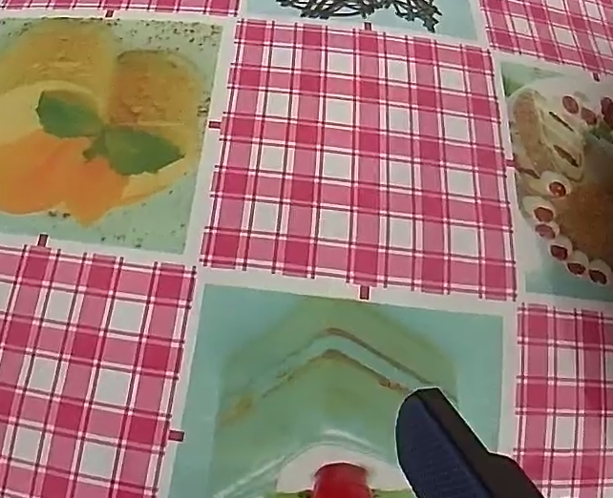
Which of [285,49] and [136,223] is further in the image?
[285,49]

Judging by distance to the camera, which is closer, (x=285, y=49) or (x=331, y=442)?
(x=331, y=442)

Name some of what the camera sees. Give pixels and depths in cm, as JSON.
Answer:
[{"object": "bench", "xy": [76, 111], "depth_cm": 23.4}]

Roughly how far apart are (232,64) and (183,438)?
0.159 m

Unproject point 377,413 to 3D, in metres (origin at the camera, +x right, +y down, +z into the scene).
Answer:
(0.026, 0.057, 0.199)

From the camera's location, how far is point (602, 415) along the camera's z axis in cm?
20.5

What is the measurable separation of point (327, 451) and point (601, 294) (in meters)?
0.131

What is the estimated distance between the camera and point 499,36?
272 millimetres

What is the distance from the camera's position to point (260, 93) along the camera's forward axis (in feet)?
0.804

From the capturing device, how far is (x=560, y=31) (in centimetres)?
28.2

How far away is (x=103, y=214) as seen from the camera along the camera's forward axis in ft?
0.711

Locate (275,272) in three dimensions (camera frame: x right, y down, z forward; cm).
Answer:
(-1.1, 0.9, 21.5)

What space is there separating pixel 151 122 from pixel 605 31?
0.254 meters

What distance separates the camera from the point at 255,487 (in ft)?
0.607

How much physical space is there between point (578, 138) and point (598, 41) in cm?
7.5

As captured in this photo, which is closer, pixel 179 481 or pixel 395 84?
pixel 179 481

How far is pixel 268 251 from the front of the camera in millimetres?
218

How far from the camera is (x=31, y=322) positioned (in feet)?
0.647
